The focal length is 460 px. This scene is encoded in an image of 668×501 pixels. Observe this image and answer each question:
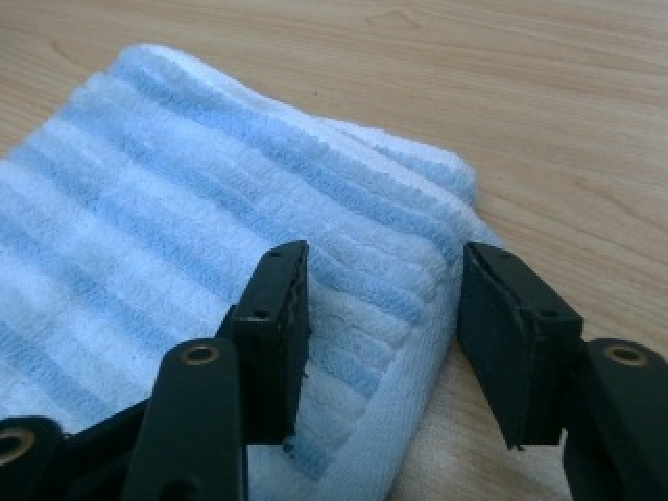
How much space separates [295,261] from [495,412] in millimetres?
44

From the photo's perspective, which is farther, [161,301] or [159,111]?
[159,111]

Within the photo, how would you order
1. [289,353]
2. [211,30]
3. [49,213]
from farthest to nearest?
[211,30]
[49,213]
[289,353]

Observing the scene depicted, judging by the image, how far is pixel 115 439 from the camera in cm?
6.2

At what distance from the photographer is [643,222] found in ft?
0.39

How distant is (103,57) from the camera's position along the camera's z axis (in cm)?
18.1

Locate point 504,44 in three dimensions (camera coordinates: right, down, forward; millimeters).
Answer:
(62, -74, 161)

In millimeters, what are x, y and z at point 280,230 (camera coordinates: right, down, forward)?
(-13, -5, 109)

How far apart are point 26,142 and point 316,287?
9.7cm

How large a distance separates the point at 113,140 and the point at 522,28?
14.6 centimetres

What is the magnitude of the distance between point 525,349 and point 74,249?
103 millimetres

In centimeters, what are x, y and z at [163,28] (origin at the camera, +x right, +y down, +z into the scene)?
(-6.9, -9.1, 18.7)

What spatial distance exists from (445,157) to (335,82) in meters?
0.06

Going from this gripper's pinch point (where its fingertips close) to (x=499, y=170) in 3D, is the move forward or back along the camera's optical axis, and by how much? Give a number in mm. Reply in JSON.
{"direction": "forward", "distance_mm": 22}

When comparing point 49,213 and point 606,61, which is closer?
point 49,213

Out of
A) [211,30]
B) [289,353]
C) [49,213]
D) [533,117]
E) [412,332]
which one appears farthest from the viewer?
[211,30]

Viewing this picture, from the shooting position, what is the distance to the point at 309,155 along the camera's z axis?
4.53 inches

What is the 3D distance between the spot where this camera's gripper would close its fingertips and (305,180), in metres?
0.03

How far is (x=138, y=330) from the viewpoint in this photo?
0.10m

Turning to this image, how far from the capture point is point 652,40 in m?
0.15

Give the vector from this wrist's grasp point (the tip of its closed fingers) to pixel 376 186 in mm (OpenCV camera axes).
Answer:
(-2, -22, -4)

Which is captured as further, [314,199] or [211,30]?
[211,30]

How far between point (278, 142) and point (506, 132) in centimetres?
7.3

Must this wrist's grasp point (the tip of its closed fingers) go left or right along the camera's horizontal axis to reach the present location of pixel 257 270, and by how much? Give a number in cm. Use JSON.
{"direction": "left", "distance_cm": 2.5}

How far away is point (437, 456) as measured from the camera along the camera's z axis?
9.7 cm

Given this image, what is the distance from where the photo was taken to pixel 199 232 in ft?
0.36

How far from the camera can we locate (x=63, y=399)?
9.5cm
